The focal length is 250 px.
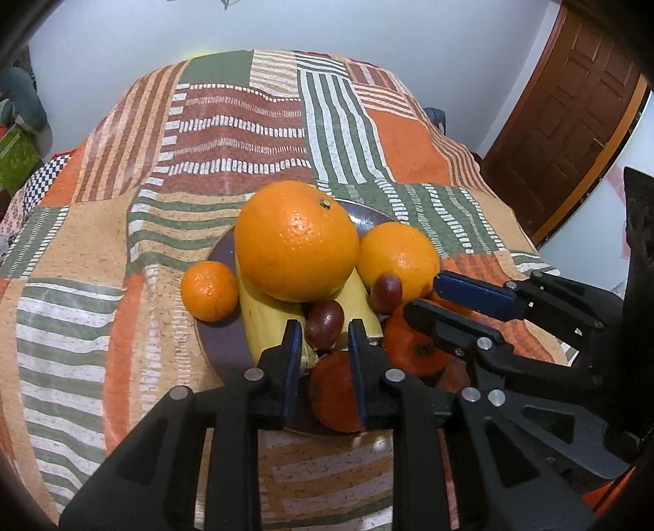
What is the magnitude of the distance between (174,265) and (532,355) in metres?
0.331

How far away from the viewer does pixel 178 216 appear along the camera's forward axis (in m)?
0.205

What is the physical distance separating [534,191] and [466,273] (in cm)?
187.4

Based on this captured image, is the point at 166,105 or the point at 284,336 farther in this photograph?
the point at 166,105

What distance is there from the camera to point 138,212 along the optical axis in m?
0.180

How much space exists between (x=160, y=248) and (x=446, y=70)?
1.681 metres

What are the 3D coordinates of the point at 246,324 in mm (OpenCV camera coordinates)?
(-47, 35, 138)

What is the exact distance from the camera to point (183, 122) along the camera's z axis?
0.246 meters

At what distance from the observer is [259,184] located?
9.99 inches

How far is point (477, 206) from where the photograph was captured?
29.2 cm

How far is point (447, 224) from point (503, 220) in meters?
0.144

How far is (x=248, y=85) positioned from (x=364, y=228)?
11.33 inches

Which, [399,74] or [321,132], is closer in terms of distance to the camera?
[321,132]

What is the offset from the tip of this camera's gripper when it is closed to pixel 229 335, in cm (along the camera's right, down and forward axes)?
(-6.0, 1.0, 1.2)

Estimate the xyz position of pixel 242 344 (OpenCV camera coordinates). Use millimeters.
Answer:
(-52, 50, 142)

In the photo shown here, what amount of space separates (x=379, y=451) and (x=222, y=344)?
0.385 feet

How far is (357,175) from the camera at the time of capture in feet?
0.969

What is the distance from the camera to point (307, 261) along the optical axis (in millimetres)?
112

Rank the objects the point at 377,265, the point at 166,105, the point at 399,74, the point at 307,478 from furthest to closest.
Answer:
1. the point at 399,74
2. the point at 166,105
3. the point at 377,265
4. the point at 307,478

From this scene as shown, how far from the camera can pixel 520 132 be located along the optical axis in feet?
4.290

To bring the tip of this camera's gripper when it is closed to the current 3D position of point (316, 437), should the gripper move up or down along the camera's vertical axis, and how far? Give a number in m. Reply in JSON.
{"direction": "down", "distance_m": 0.066}

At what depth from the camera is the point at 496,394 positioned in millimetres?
59

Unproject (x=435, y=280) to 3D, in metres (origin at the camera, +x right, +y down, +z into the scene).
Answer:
(0.065, 0.010, 0.142)

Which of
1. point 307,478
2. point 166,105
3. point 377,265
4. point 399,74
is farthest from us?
point 399,74

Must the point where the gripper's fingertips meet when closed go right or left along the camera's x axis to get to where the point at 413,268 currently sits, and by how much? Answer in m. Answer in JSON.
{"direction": "right", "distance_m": 0.057}

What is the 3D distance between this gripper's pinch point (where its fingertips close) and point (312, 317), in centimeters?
1.1

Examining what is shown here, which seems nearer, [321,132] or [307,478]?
[307,478]
